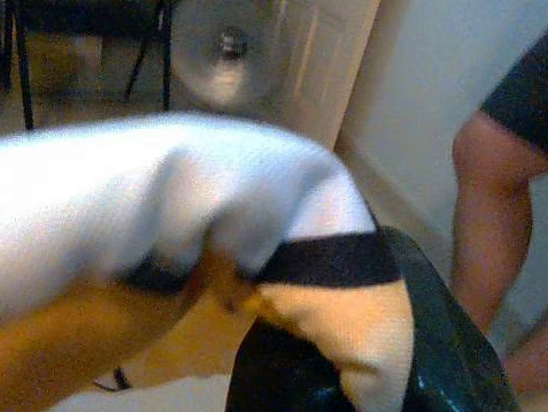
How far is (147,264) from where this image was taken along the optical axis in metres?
0.07

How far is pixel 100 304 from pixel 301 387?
3.1 cm

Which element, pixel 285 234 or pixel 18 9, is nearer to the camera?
pixel 285 234

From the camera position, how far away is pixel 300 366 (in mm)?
62

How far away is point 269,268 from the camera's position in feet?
0.21

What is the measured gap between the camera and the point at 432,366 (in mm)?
56

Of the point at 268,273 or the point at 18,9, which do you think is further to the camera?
the point at 18,9

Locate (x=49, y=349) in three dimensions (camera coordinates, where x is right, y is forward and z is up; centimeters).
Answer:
(-3.2, 6.9, -2.0)

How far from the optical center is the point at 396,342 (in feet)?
0.19

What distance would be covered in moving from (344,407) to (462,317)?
0.071 ft

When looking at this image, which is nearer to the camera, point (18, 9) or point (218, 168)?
point (218, 168)

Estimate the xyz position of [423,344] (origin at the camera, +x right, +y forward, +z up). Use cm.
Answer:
(1.9, 5.8, -1.8)

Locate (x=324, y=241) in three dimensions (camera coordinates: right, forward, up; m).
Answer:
(0.007, 0.061, -0.005)

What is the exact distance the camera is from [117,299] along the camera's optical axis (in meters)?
0.07

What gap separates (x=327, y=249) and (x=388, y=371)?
17mm

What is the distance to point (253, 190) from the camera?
0.06m

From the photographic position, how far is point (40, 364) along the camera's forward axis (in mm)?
69

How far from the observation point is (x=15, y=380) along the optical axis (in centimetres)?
6.8

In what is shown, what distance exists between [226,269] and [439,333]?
30 millimetres
